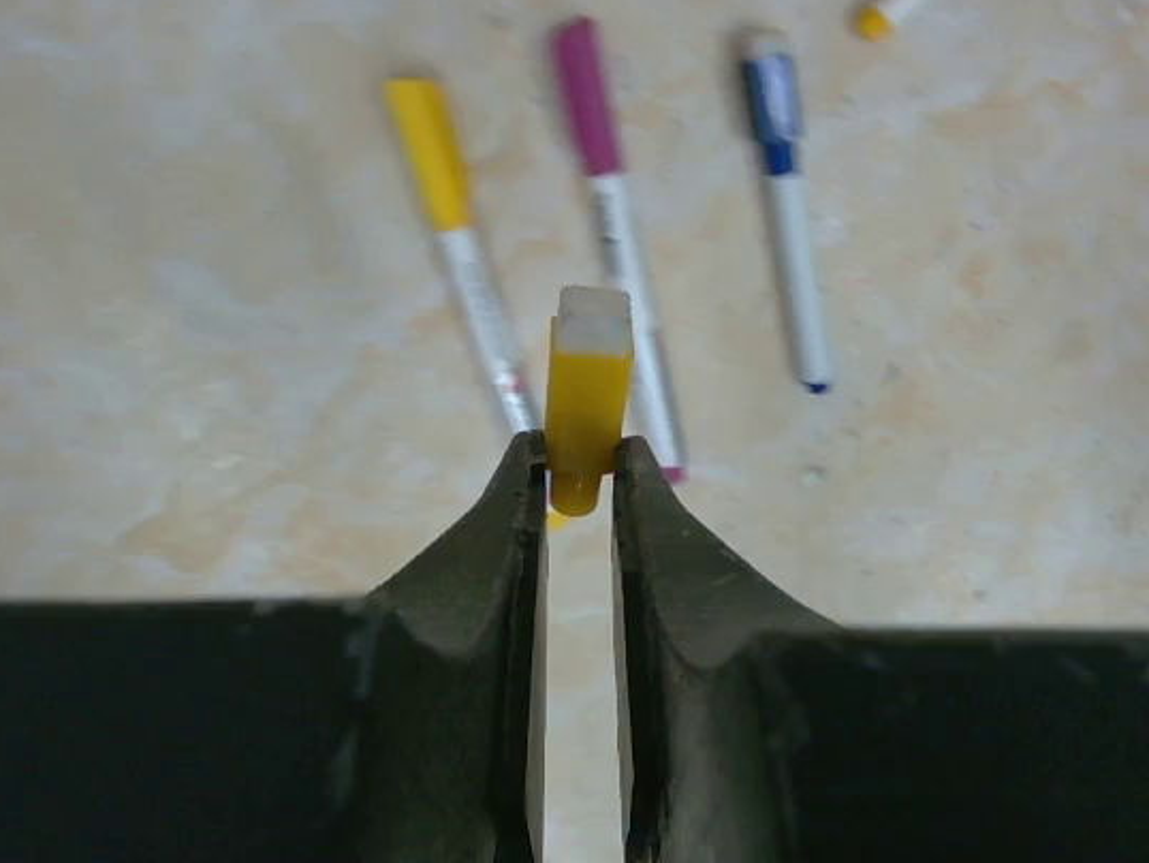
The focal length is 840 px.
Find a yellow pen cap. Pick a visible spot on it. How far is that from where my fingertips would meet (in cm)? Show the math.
Where the fingertips would meet: at (586, 459), depth ≈ 14.9 cm
Yellow pen cap: at (592, 327), depth ≈ 12.8 cm
Forward = object depth − fingertip depth = 12.8 − 14.9 = -2.1 cm
Right of the fingertips ≈ 0.1 cm
Down from the fingertips ≈ -2.3 cm
Total distance = √(forward² + right² + down²) = √((-2.1)² + 0.1² + (-2.3)²) = 3.1 cm
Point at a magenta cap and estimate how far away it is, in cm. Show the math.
Pixel: (577, 39)
Opposite edges: (571, 21), (601, 174)
Size in pixels = √((601 − 571)² + (174 − 21)²) = 156 px
Physical size ≈ 4.0 cm
Depth = focal length × physical size / size in pixels = 840 × 4.0 / 156 = 21.5 cm
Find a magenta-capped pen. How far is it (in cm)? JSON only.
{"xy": [592, 120], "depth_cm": 22.5}
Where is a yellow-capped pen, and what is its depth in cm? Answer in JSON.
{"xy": [421, 114], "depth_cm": 21.8}
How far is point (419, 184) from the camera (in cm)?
23.3
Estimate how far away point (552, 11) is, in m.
0.225
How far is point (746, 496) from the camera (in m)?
0.281
